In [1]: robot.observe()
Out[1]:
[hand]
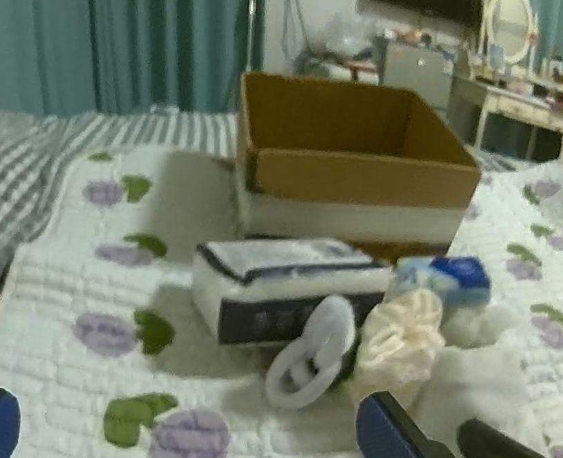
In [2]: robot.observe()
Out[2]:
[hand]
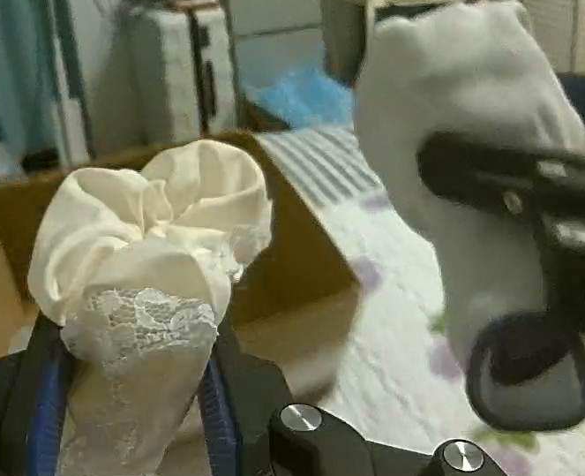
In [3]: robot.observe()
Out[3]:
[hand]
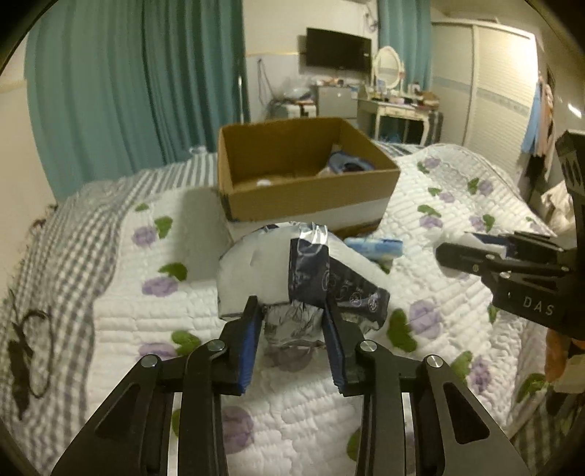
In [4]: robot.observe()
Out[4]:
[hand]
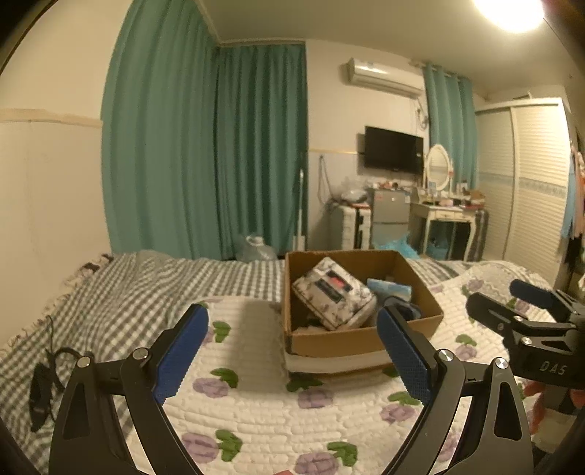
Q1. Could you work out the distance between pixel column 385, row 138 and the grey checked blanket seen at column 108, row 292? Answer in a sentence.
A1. My estimate is 95.1 in.

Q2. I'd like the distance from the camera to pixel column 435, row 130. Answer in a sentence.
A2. It's roughly 75.8 in from the lens.

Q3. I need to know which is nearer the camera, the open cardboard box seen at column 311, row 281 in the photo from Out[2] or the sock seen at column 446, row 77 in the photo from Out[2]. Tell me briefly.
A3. Looks like the sock.

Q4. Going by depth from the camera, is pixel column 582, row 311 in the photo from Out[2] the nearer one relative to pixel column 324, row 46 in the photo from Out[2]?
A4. Yes.

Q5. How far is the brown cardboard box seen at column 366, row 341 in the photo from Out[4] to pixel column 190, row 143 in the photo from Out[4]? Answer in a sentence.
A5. The distance is about 65.4 in.

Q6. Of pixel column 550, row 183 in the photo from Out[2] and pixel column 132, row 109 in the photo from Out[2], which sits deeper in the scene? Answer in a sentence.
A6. Pixel column 132, row 109 in the photo from Out[2] is deeper.

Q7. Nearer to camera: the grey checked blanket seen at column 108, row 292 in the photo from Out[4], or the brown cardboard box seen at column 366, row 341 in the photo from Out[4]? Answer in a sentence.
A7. The brown cardboard box is closer.

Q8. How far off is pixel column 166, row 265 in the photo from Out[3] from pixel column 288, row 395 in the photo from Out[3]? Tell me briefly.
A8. Best guess: 8.5 in.

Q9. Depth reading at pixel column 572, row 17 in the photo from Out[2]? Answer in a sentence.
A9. The depth is 90.1 in.

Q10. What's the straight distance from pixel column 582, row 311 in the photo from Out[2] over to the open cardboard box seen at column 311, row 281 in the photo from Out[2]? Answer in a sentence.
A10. My estimate is 11.0 in.

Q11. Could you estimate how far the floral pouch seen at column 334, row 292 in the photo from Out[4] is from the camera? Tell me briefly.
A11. Estimated at 12.9 in.

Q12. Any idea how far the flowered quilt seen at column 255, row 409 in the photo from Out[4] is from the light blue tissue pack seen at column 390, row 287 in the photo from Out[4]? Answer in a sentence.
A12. That's roughly 10.3 in.

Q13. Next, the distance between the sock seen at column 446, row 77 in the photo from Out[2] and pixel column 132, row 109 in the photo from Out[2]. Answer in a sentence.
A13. That's roughly 87.9 in.

